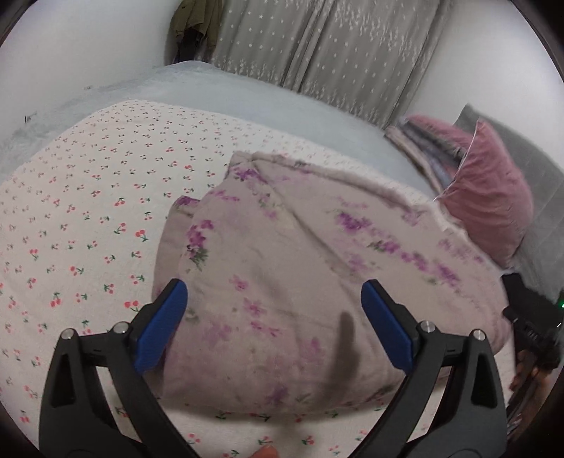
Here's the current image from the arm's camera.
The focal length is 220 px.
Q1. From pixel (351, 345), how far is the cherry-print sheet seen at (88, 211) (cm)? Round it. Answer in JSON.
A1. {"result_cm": 28}

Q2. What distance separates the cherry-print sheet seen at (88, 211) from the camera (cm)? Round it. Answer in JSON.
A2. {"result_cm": 18}

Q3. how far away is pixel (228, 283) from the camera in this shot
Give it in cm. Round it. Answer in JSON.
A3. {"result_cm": 13}

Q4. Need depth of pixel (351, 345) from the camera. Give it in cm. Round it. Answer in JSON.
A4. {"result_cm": 11}

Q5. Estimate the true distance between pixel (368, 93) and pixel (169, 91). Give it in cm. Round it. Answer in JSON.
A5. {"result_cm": 212}

